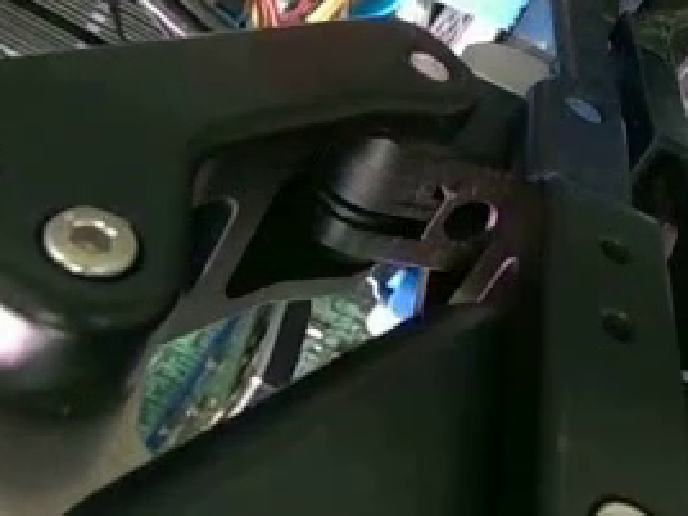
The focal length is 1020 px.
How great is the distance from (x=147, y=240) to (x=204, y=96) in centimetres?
2.0

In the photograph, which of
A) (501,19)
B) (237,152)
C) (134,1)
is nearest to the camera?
(237,152)

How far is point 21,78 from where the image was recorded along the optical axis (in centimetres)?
8.6

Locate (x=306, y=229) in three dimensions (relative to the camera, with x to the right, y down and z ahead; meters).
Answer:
(-0.004, -0.003, 0.111)

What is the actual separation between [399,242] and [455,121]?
0.01 m

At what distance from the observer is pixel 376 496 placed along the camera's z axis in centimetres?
7.1

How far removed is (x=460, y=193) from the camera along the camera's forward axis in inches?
4.24

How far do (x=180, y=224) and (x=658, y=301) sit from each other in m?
0.04

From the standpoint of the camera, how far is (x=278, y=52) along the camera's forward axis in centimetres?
10.2

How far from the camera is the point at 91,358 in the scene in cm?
7.3

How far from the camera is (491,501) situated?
0.07 metres

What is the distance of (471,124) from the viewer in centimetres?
11.2

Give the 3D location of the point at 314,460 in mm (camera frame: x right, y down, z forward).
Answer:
(-2, 13, 72)

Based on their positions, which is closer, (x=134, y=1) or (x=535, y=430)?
(x=535, y=430)

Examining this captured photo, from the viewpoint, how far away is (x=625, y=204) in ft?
0.32

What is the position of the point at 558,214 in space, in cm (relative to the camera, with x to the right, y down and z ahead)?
(2.0, -0.4, 9.2)

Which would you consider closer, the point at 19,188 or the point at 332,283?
the point at 19,188

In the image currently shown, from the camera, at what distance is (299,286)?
0.11 meters

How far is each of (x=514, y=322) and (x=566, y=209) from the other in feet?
0.04

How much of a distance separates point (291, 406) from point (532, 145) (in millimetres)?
44

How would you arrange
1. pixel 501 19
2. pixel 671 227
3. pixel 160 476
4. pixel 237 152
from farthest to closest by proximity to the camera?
pixel 501 19
pixel 671 227
pixel 237 152
pixel 160 476

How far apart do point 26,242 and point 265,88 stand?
0.03 meters

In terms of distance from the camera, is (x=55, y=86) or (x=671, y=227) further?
(x=671, y=227)
